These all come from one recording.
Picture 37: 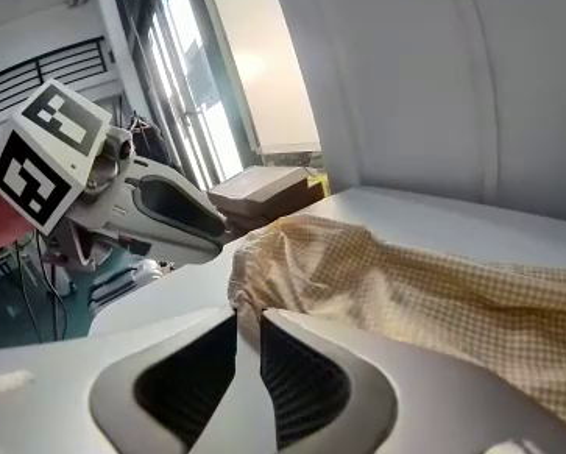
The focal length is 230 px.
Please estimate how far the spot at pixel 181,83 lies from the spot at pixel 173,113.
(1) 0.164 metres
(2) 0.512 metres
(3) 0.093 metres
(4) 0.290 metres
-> 2
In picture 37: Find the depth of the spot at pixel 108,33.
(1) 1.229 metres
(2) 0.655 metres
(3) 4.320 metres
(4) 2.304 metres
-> 4
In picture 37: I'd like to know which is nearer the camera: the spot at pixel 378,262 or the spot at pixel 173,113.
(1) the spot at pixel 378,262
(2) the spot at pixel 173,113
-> 1
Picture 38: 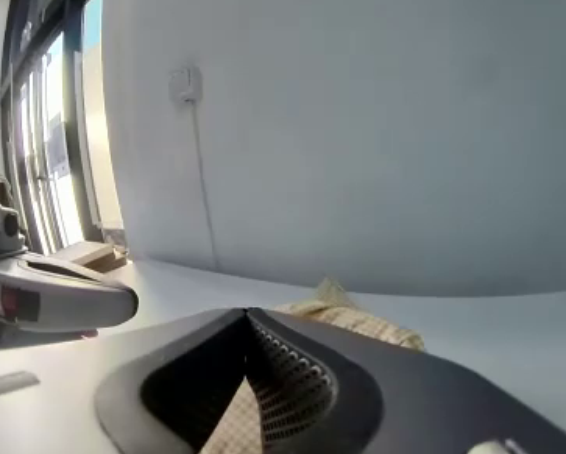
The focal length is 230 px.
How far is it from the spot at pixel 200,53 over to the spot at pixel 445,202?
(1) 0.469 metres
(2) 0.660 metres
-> 2
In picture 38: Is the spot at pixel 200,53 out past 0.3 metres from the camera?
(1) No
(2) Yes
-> 2
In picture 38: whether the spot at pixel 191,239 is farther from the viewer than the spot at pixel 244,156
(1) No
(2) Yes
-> 2
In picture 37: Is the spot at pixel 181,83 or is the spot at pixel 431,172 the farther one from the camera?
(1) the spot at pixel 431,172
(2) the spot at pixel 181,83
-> 2
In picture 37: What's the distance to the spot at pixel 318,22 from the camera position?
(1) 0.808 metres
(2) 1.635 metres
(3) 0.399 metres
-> 3
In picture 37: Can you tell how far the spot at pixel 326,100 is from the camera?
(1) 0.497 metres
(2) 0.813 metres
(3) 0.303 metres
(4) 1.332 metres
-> 1
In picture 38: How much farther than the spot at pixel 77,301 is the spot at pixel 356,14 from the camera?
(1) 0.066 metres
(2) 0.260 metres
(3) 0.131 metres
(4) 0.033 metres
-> 2
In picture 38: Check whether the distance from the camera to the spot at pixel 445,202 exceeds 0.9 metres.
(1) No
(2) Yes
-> 1
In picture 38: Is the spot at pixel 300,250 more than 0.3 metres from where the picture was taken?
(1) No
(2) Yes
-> 2
